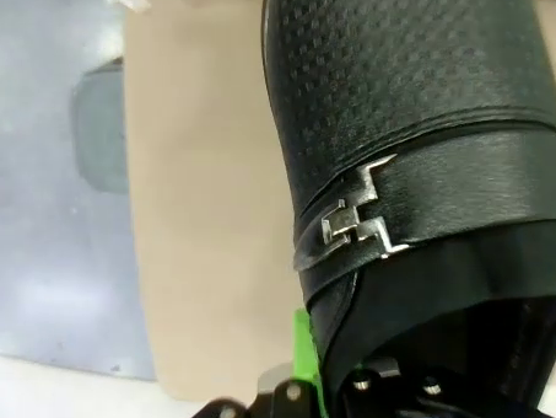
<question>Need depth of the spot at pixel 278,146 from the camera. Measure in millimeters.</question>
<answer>Looks like 375 millimeters.</answer>
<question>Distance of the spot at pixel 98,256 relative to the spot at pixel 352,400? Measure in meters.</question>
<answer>Estimated: 1.484 meters.</answer>
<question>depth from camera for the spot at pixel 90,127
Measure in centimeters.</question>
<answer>Looks like 84.9 centimeters.</answer>
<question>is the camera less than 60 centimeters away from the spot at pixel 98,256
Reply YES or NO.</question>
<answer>NO</answer>
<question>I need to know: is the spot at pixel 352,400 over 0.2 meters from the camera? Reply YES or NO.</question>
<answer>NO</answer>
